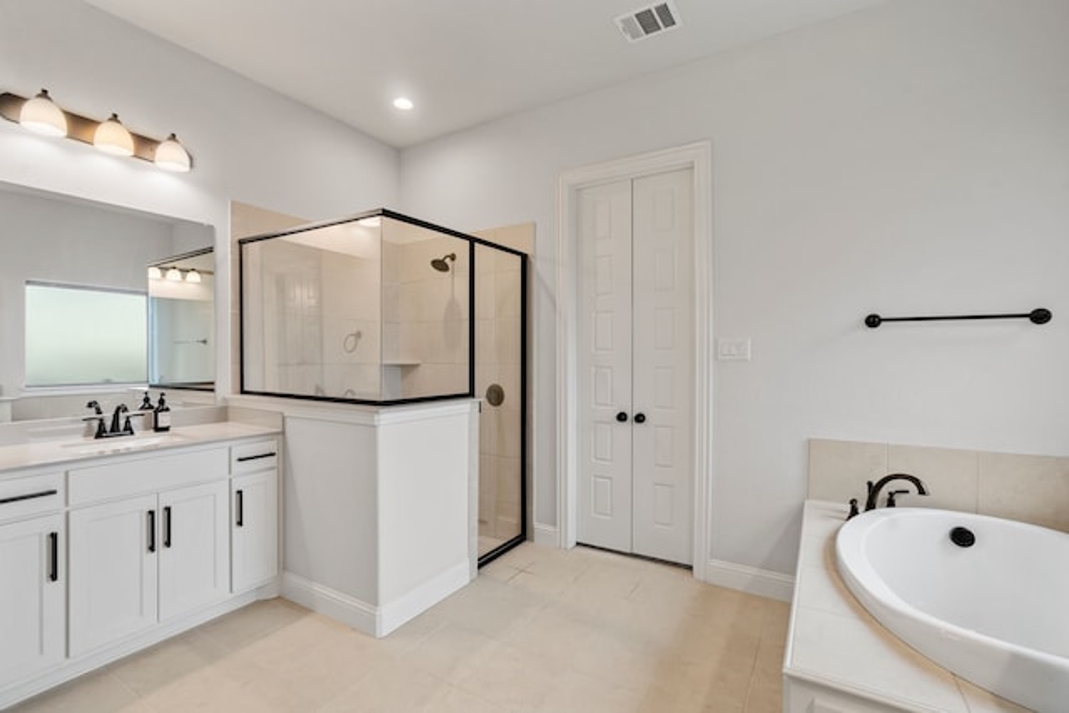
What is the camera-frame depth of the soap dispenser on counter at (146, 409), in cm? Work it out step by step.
Opposite edges: (147, 388), (143, 430)
Physical span across the line of sight ~ 21.9 cm
Span in pixels = sqrt((147 - 143)**2 + (430 - 388)**2) = 42 px
Focal length ~ 480 px
Depth = focal length * physical span / span in pixels = 480 * 21.9 / 42 = 250.3 cm
